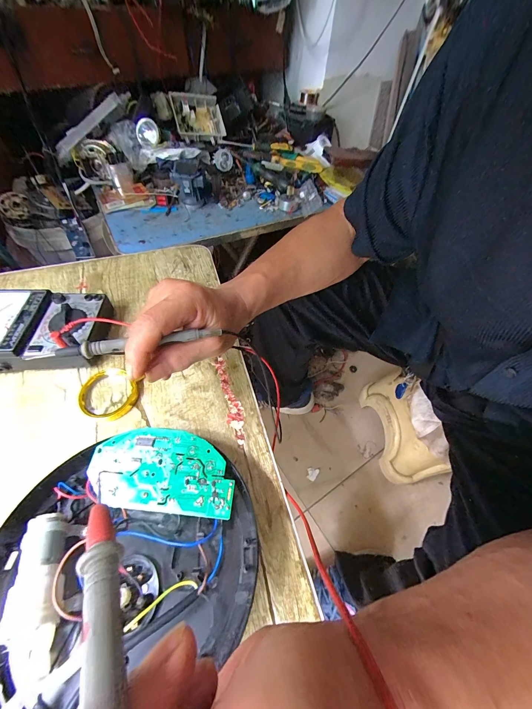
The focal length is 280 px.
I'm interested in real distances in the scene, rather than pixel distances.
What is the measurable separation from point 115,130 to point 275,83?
0.558 meters

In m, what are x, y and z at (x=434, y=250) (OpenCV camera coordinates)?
(0.186, -0.115, 0.304)

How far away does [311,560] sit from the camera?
619mm

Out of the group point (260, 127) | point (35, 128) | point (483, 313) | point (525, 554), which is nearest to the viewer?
point (525, 554)

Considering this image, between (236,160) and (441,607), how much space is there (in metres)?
0.861

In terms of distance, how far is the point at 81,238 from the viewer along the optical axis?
75.3 centimetres

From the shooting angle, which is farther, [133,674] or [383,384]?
[383,384]

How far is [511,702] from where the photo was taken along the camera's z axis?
0.349 ft

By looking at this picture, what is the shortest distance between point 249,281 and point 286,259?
0.061 metres

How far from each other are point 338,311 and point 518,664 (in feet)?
1.289

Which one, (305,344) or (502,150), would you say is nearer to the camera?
(502,150)

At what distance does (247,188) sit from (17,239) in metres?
0.640

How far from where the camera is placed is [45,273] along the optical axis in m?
0.481

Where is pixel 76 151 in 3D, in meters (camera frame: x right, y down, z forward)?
(-0.424, -0.455, 0.618)

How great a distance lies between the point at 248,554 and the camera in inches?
9.50

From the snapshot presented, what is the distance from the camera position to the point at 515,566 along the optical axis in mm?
168

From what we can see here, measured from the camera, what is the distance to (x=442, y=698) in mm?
100

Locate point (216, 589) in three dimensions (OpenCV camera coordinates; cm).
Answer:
(-4.1, 19.8, 23.3)

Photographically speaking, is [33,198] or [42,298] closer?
[42,298]

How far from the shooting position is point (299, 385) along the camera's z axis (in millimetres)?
728

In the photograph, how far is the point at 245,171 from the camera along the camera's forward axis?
697mm

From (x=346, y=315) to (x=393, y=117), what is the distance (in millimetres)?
973

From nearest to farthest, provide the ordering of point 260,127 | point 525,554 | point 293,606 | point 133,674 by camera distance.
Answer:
1. point 133,674
2. point 525,554
3. point 293,606
4. point 260,127
